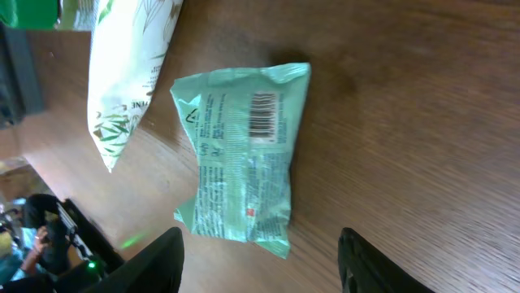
[request] In OpenGL-style texture coordinates with v = 0 at the bottom of the image, which has the greater v, the green lid or the green packet near [239, 104]?
[reply] the green lid
[request] Would you agree or disagree with calling it a mistake to say the green lid is right of the gripper from the camera's view?
[reply] agree
[request] If you ran np.flipud on the photo, which side would the green lid appear on, left or right?
[reply] left
